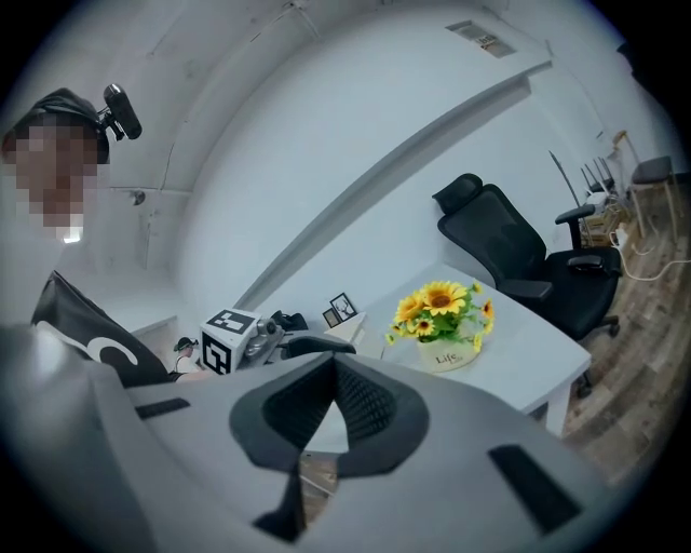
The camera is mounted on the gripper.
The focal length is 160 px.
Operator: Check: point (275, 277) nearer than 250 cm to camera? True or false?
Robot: true
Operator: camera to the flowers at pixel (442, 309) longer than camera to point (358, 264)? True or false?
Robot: false
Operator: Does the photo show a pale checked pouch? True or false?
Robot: false
